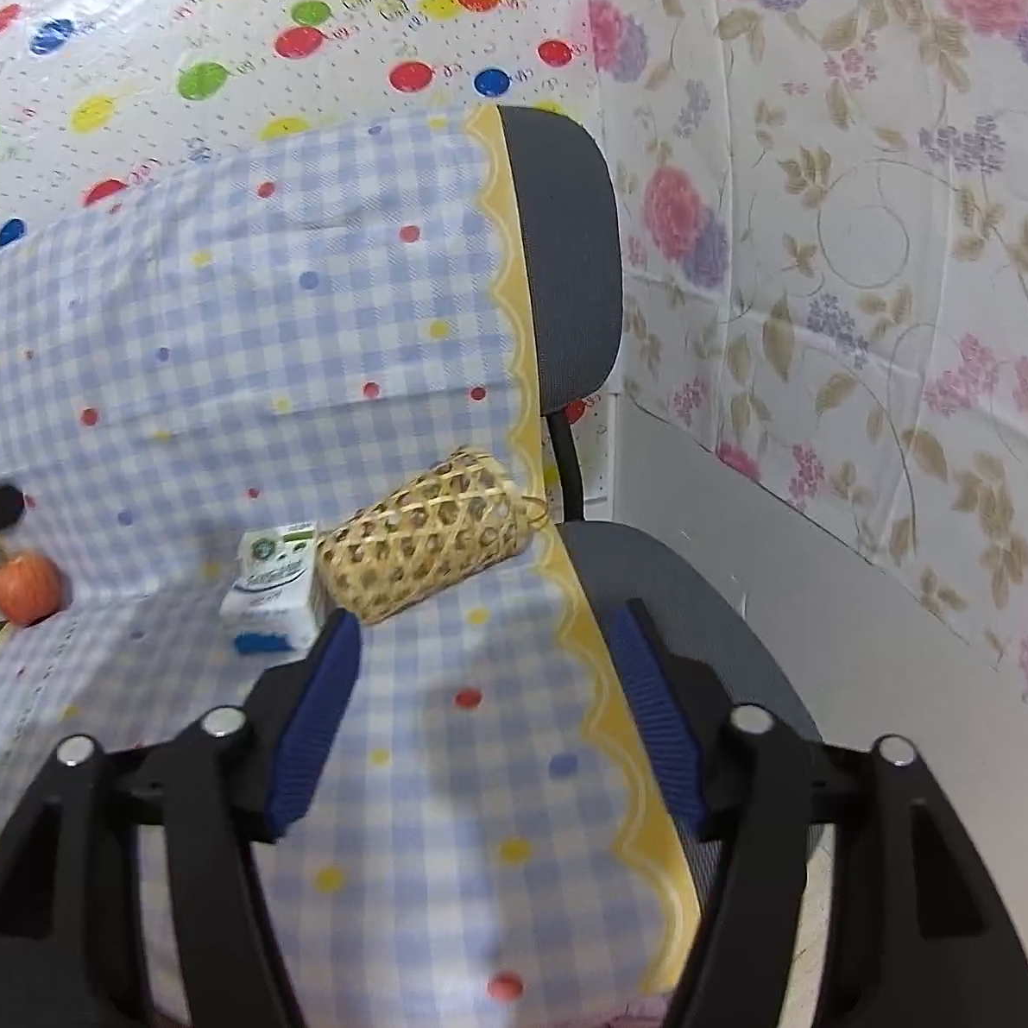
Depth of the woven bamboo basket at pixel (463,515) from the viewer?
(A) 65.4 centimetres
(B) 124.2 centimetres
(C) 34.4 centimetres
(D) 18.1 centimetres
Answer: (C)
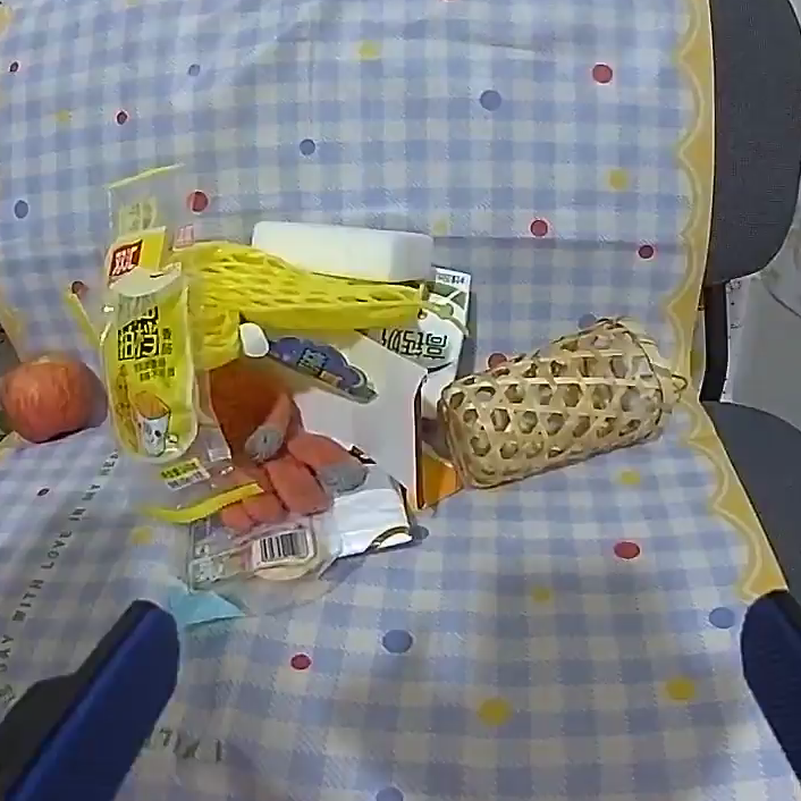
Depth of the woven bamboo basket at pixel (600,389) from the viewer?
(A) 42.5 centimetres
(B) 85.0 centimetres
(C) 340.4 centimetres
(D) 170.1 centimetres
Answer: (A)
